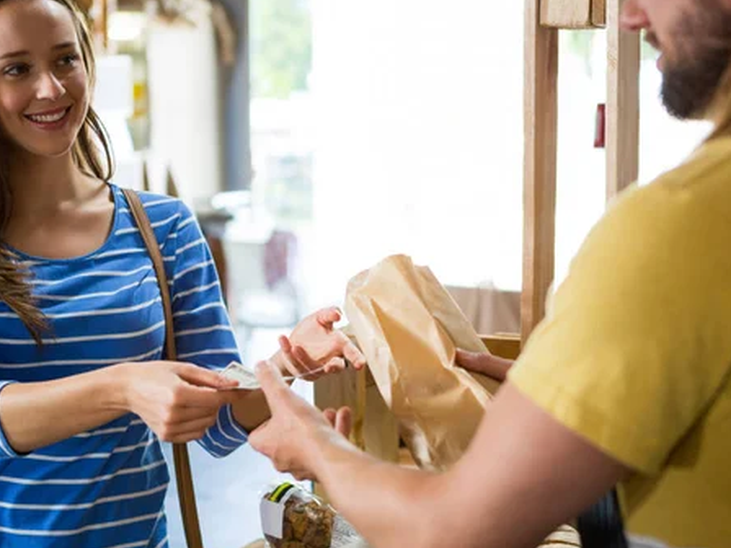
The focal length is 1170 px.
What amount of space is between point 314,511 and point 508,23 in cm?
334

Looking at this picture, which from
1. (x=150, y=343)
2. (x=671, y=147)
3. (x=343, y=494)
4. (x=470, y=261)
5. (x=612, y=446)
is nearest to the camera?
(x=612, y=446)

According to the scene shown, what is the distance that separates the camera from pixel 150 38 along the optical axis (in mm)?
6292

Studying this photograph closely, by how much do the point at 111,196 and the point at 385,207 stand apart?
11.1ft

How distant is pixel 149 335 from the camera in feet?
6.33

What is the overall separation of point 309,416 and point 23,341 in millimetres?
782

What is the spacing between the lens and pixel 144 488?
6.27 feet

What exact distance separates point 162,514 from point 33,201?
1.88ft

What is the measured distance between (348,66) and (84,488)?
13.2 feet

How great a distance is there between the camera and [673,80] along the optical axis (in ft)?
3.35

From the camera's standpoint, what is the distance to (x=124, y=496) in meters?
1.88

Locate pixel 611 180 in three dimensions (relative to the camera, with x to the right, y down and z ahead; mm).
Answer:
(412, -157, 1981)

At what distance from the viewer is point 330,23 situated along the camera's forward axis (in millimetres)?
5723

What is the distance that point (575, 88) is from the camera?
4605 millimetres

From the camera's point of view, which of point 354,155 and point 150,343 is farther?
point 354,155

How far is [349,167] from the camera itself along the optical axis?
5650 millimetres

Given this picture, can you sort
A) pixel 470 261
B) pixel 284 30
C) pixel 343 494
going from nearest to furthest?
pixel 343 494
pixel 470 261
pixel 284 30

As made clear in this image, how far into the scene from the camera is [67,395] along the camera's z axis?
1645 mm

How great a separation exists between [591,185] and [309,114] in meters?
2.21

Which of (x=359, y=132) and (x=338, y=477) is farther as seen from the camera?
(x=359, y=132)

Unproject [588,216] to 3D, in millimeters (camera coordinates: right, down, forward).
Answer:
(823, -214, 4365)

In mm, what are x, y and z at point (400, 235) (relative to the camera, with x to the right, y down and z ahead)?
(159, -174, 5329)

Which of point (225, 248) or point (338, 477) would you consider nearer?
point (338, 477)
